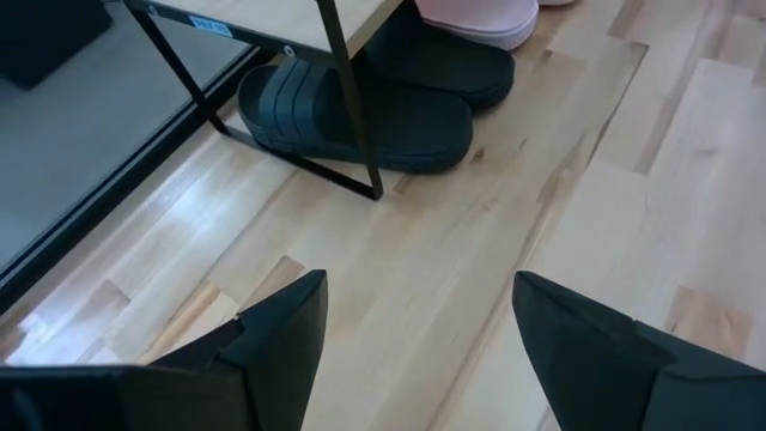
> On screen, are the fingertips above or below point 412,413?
above
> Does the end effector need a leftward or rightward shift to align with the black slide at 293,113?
left
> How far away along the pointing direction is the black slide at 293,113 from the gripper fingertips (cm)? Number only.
24.4
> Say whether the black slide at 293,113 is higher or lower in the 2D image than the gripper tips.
higher
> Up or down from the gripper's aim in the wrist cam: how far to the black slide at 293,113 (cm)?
up 2.8
